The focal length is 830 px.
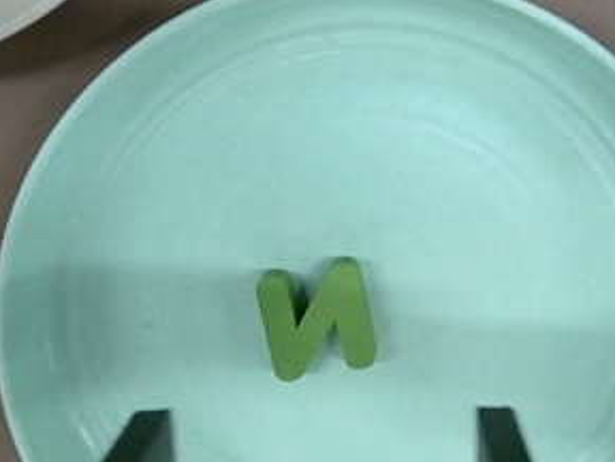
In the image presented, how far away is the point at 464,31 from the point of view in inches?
8.30

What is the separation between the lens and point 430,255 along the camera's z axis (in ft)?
0.788

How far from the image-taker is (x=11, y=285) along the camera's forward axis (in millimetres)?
231

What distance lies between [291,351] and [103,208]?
66 mm

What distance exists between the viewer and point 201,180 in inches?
9.40

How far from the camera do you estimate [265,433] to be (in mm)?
259

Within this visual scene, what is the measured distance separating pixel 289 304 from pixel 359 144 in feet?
0.161

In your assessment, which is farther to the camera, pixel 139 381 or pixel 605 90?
pixel 139 381

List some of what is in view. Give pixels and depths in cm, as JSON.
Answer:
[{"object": "mint green plate", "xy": [588, 161], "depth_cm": 22.4}]

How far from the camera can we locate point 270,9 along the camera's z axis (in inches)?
8.26

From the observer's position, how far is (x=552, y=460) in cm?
24.8

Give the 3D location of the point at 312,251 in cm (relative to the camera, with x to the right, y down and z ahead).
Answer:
(0.2, 0.5, 24.3)

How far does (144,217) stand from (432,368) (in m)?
0.095

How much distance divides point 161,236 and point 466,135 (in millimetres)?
92

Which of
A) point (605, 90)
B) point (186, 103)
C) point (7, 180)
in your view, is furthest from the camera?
point (7, 180)

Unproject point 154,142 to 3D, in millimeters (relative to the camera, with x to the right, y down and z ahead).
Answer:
(-42, -25, 232)

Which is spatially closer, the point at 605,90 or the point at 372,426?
the point at 605,90

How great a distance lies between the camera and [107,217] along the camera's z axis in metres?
0.239
